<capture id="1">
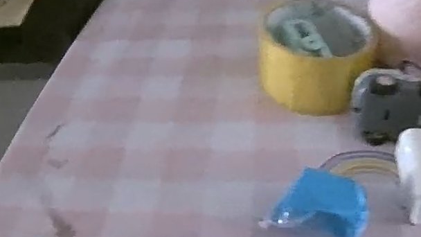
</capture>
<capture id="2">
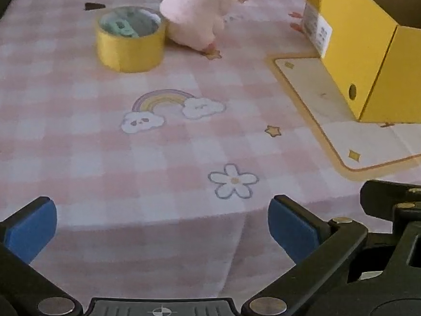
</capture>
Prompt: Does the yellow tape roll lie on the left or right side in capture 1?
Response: Right

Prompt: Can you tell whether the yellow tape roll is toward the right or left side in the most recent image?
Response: Left

